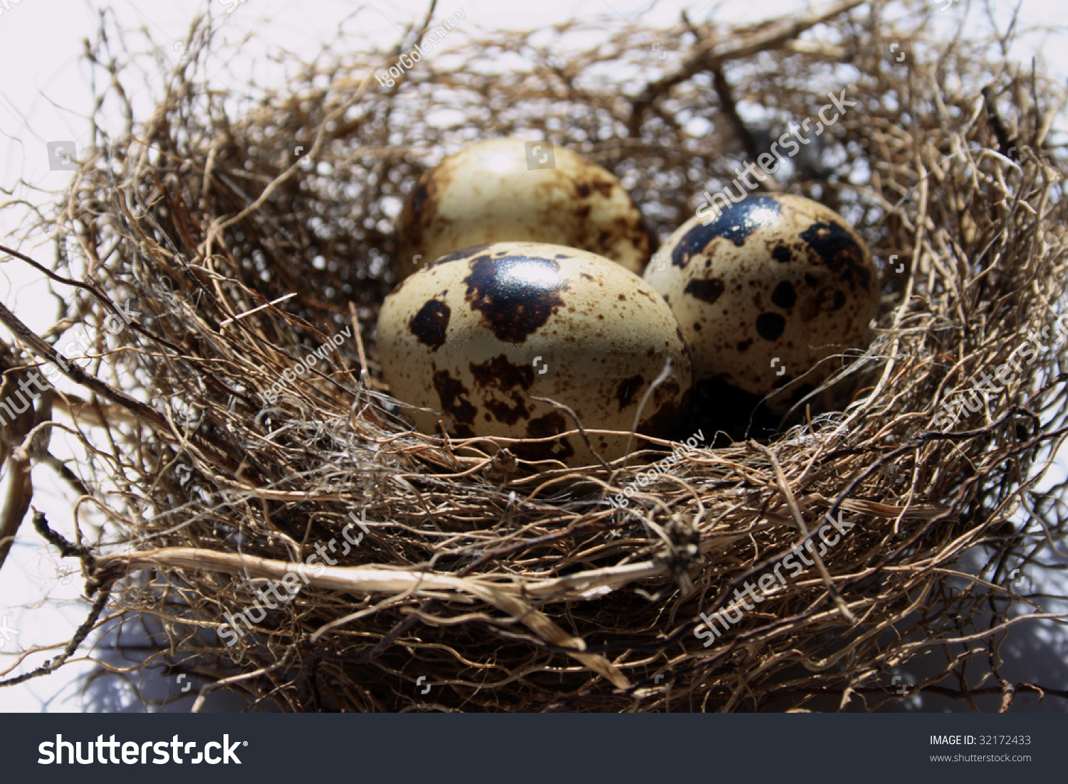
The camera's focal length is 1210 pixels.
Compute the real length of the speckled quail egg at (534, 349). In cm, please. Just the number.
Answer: 3.3
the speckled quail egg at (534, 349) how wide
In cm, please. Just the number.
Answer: 2.2
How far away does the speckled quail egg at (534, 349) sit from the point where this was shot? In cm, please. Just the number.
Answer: 12.4
